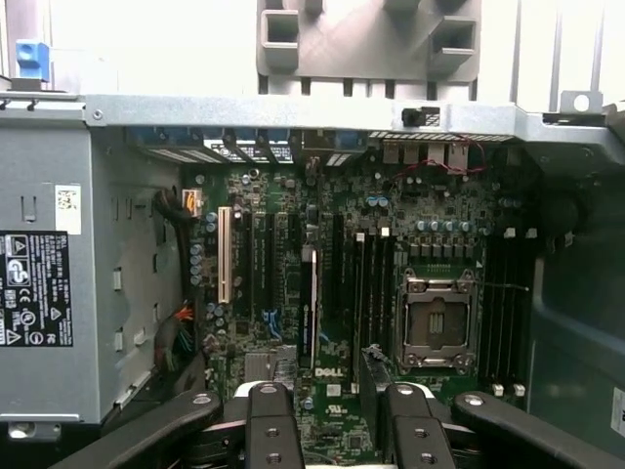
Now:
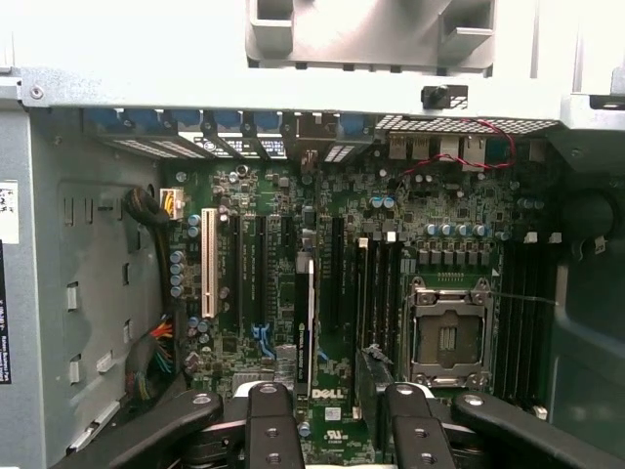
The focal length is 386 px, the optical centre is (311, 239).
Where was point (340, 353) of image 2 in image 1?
[340, 335]
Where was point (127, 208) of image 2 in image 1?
[156, 206]
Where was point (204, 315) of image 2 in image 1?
[220, 300]
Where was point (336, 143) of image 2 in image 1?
[335, 152]
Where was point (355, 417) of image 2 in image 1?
[354, 392]
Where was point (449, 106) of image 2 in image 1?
[424, 124]
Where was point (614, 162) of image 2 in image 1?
[574, 167]
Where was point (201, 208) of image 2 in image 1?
[218, 207]
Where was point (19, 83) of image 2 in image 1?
[83, 107]
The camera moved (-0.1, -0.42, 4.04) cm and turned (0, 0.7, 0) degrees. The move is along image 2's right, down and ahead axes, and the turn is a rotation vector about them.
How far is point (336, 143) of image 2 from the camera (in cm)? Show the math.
Same point in image 1: (335, 152)
Lens distortion: small
Corrected for the turn = (335, 152) rotated by (0, -0.7, 0) degrees = (330, 152)
Parallax in y = 152 - 143 = 9 px, too small to triangulate
Depth by eye ~ 20.4 cm
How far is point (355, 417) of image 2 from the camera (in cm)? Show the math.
Same point in image 1: (354, 392)
Lens distortion: small
Corrected for the turn = (354, 392) rotated by (0, -0.7, 0) degrees = (349, 392)
Parallax in y = 392 - 417 = -25 px
Pixels from centre = 392 - 239 = 153 px
Depth = (focal length * move down - pixels from centre * move ahead) / parallax = (386 * (-0.42) - 153 * 4.04) / (-25) = (-162.12 - 618.12) / (-25) = -780.24 / (-25) = 31.2 cm
